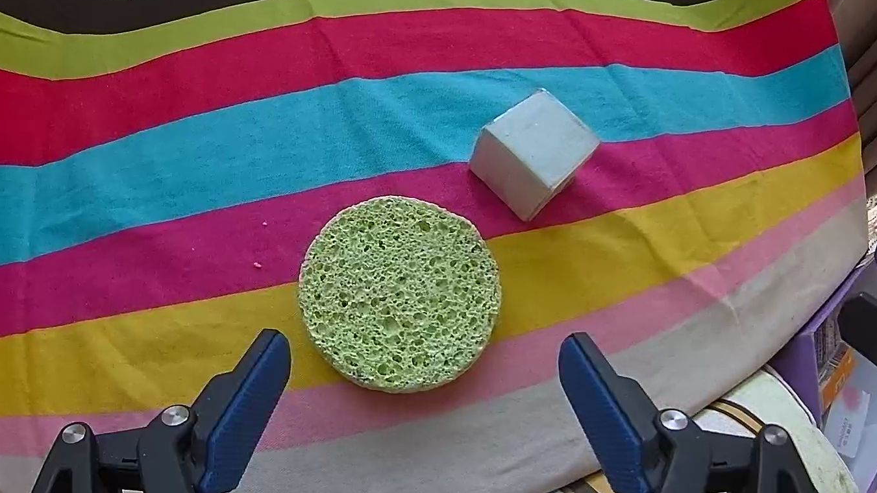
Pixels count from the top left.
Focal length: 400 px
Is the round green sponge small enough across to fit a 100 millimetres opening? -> yes
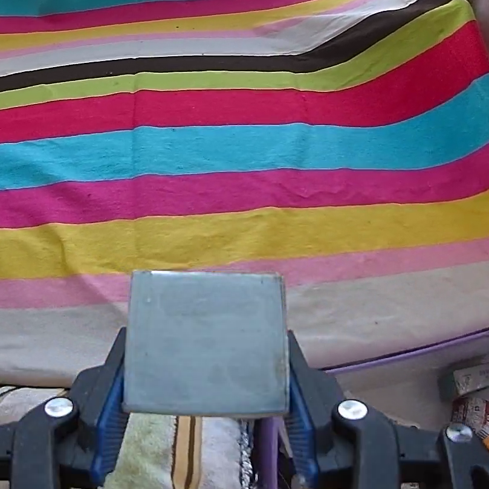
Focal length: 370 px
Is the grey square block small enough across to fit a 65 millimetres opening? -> yes
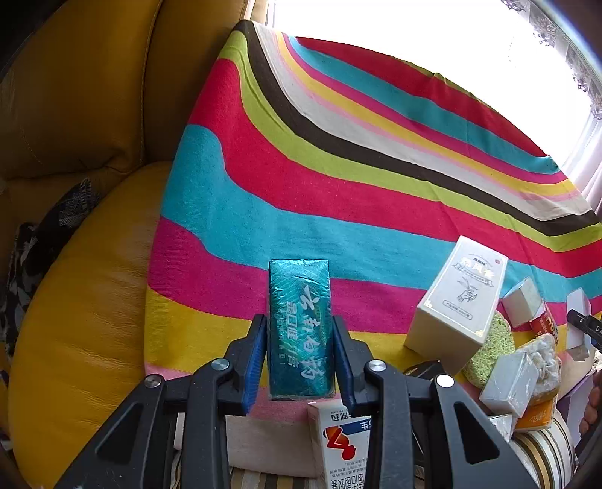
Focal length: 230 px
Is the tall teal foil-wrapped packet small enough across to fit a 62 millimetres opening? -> yes
